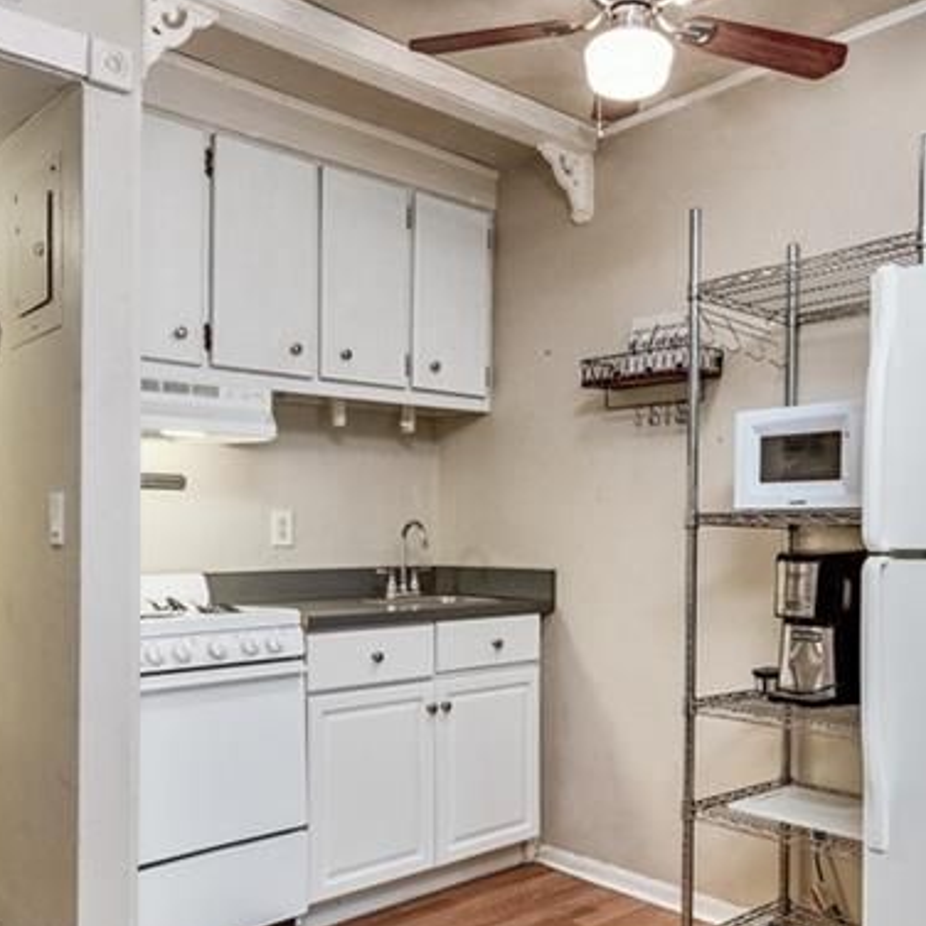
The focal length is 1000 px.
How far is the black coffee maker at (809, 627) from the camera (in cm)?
246.3
